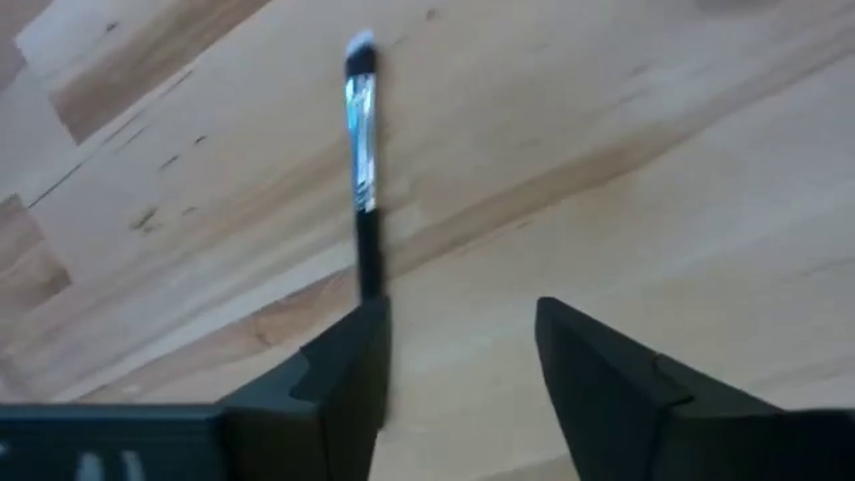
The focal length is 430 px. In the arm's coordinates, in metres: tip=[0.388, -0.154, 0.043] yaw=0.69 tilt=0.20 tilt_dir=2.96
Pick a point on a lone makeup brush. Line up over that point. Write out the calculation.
Lone makeup brush: at (361, 187)
Going straight down, the gripper lands at: (475, 279)
Error right in the picture: about -0.039 m
Error up in the picture: about 0.031 m
Picture right, in the arm's axes = (cos(yaw), sin(yaw)) = (cos(0.69), sin(0.69)) = (0.771, 0.637)
Picture up, in the arm's axes = (-sin(yaw), cos(yaw)) = (-0.637, 0.771)
Move = error right * picture right + error up * picture up = -0.039 * (0.771, 0.637) + 0.031 * (-0.637, 0.771) = (-0.050, -0.001) m
New position = tip + move = (0.388, -0.154) + (-0.050, -0.001) = (0.338, -0.155) m
Distance to move = sqrt((-0.050)^2 + (-0.001)^2) = 0.050 m
Lined up before moving (within 0.02 m)? 0.050 >= 0.02, so no
